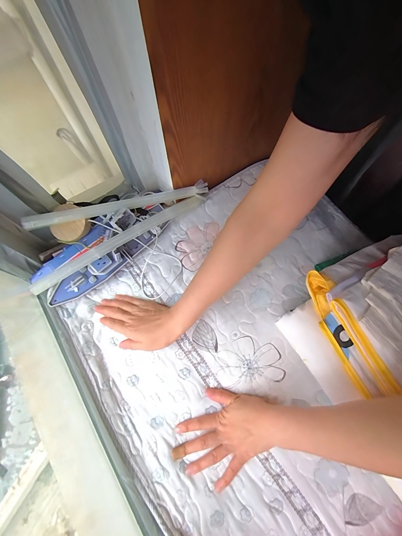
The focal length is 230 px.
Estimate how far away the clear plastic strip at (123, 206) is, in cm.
44.2
